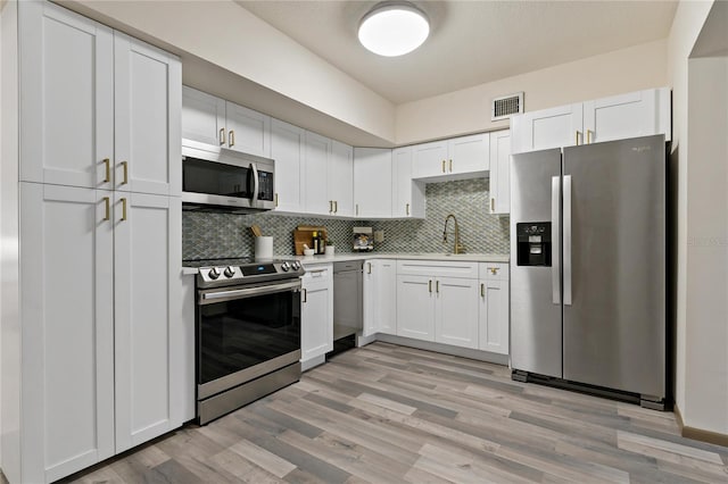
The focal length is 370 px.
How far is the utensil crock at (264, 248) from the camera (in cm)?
327.5
